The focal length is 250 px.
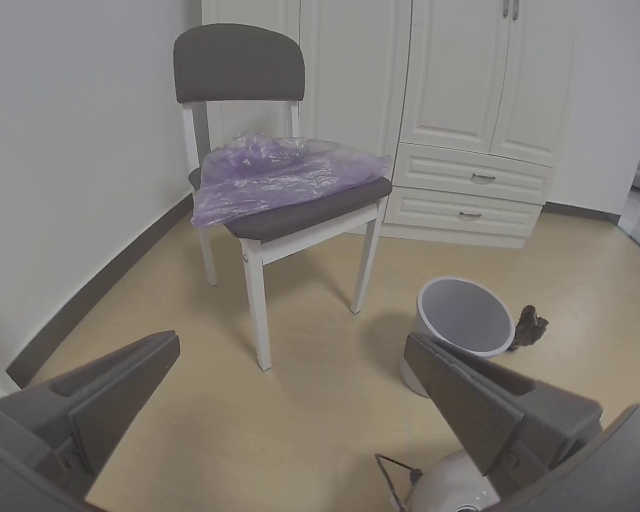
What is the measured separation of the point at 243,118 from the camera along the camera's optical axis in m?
0.874

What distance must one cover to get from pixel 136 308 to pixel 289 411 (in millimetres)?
585

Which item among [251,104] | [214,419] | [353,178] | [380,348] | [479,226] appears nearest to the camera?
[353,178]

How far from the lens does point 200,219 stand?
0.330 meters

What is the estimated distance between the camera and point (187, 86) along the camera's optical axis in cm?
44.4

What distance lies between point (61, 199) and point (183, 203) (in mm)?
690

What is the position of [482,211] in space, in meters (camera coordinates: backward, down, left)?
(-1.036, -0.177, -0.744)

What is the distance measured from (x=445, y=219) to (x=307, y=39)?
943mm

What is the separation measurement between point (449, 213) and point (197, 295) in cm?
107.9

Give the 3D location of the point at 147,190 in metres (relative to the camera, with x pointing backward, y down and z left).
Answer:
(-0.873, -0.257, 0.720)

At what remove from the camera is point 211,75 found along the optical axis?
466 millimetres

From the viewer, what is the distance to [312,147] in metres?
0.574

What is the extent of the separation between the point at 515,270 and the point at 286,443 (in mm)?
1132

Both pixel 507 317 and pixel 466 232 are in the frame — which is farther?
pixel 466 232

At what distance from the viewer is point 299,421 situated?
0.532 metres

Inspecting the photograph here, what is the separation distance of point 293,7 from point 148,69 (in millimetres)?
625

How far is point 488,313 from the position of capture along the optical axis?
0.561m

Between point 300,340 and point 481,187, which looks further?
point 481,187

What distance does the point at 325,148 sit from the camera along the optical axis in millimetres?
562

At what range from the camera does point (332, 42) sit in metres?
0.685

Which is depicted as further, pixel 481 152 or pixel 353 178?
pixel 481 152

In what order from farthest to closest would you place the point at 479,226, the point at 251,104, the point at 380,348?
the point at 479,226
the point at 251,104
the point at 380,348

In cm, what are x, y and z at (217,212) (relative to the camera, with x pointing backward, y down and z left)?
(-33.9, -6.1, 14.8)
